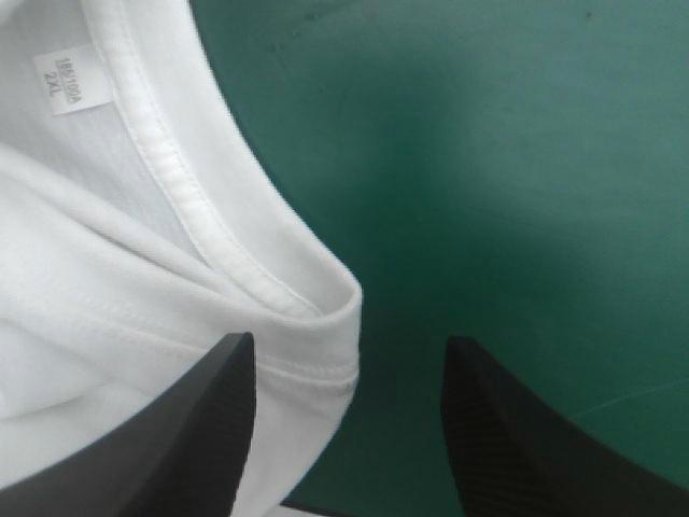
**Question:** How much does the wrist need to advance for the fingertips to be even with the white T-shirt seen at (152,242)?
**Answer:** 2.2 centimetres

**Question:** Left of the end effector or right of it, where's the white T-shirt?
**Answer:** left

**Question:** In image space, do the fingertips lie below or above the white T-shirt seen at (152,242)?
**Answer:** below

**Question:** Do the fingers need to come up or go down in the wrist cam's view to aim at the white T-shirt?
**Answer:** up

